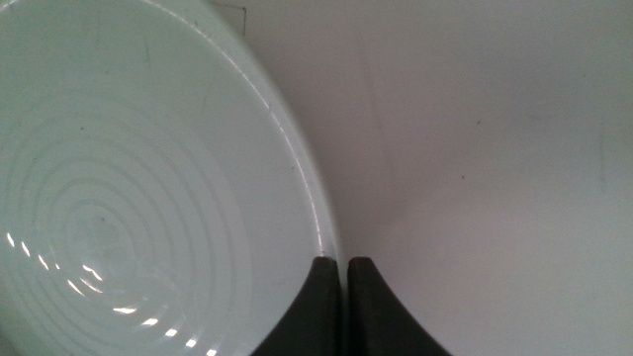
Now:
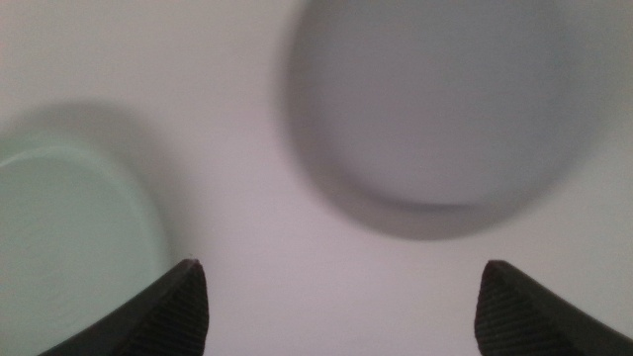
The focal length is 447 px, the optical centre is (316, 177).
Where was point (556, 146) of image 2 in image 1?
out of view
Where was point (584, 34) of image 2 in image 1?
out of view
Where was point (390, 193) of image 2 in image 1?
out of view
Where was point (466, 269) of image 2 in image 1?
out of view
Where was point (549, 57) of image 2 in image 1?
out of view
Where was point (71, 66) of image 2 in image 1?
out of view
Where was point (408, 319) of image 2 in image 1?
out of view
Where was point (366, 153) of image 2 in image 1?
out of view
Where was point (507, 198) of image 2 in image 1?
out of view
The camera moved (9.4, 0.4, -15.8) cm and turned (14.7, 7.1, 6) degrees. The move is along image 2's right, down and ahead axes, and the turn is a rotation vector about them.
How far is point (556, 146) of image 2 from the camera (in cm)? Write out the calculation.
In image 1: out of view, so can't triangulate
Depth ≈ 26.5 cm
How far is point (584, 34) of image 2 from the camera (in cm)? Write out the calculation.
In image 1: out of view, so can't triangulate
Depth ≈ 26.1 cm
